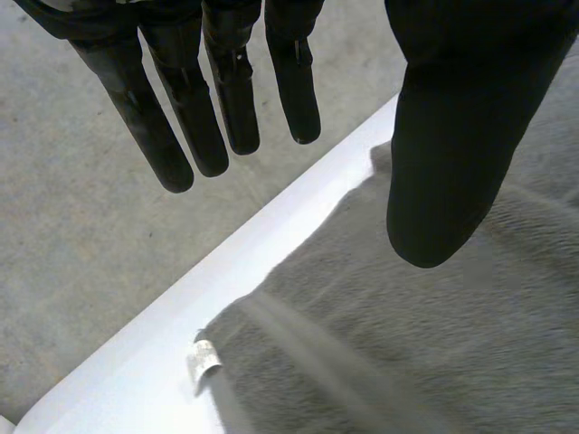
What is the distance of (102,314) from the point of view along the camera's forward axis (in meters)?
0.633

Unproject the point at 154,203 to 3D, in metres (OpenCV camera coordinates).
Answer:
(-0.253, -0.030, 0.658)

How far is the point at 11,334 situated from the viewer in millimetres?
576

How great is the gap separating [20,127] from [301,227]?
1.568 ft

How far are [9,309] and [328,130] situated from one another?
0.689m

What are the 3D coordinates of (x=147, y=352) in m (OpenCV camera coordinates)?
(-0.194, 0.180, 0.481)

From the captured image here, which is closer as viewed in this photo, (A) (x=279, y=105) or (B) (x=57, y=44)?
(B) (x=57, y=44)

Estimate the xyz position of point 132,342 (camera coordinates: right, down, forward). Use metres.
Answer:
(-0.246, 0.191, 0.550)

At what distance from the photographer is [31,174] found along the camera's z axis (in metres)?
0.573

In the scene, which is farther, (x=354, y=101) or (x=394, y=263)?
(x=354, y=101)

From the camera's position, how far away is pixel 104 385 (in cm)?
47.6

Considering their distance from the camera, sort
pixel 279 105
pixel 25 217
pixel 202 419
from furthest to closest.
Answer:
pixel 279 105
pixel 25 217
pixel 202 419

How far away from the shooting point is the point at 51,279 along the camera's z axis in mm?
595

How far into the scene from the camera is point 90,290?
0.621 meters

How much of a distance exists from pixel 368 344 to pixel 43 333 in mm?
589

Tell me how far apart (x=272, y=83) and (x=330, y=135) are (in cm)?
17.3

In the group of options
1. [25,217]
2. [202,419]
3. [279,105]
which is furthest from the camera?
[279,105]

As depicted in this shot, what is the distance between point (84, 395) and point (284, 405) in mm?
383

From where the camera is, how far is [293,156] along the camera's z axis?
0.776 m

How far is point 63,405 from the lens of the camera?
1.663 feet

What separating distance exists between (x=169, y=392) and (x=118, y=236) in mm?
363

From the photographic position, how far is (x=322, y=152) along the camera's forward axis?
805 mm

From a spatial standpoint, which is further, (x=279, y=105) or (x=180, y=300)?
(x=279, y=105)
